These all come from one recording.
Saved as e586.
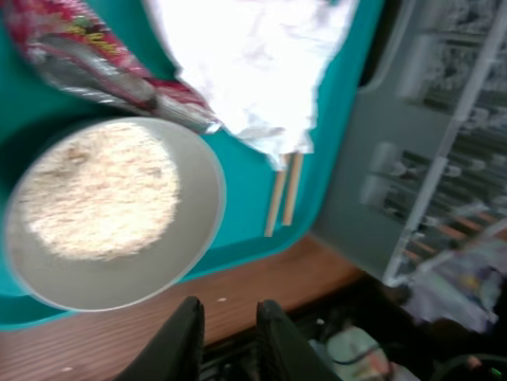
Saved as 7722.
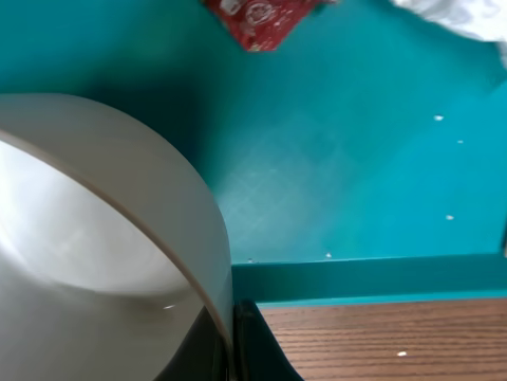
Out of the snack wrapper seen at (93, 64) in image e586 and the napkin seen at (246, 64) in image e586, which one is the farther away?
The napkin
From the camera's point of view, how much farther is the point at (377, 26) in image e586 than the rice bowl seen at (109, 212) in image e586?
86 mm
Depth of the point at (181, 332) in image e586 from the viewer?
72 mm
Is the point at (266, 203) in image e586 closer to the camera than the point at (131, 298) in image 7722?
No
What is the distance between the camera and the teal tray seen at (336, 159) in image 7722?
144 mm
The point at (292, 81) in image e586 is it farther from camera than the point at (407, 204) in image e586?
No
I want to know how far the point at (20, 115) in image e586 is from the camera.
167 mm
